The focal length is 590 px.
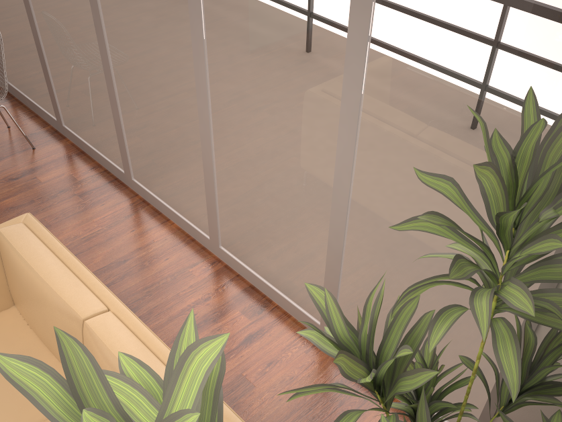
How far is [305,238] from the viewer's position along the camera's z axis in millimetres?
3121

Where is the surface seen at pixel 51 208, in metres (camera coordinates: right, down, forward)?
(-1.67, -0.01, 4.38)

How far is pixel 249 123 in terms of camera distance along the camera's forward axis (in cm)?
307

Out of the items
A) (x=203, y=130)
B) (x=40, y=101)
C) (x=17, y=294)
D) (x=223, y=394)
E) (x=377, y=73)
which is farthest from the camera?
(x=40, y=101)

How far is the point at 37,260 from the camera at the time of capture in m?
2.72

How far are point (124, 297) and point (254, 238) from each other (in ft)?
3.02

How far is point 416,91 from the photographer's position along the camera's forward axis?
7.25 feet

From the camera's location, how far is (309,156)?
282 centimetres

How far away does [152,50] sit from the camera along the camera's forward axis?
11.4ft

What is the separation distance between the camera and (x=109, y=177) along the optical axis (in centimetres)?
470

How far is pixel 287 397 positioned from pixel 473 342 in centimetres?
110

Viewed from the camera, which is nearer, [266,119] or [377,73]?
[377,73]

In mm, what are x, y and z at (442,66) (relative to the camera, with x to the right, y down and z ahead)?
(550, -487, 2087)

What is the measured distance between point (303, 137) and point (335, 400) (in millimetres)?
1401

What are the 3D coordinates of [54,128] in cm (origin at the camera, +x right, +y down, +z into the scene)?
(-194, -70, 526)

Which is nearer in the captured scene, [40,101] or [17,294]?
[17,294]

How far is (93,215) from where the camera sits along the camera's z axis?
4.33 meters

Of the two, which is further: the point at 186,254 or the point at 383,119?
the point at 186,254

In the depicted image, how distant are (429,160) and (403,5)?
1.81 feet

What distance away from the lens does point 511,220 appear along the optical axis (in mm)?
1431

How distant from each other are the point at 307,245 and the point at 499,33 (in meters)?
1.54

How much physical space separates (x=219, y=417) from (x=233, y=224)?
2480 mm

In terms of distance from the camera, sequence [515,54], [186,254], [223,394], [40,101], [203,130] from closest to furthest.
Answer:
[515,54], [223,394], [203,130], [186,254], [40,101]
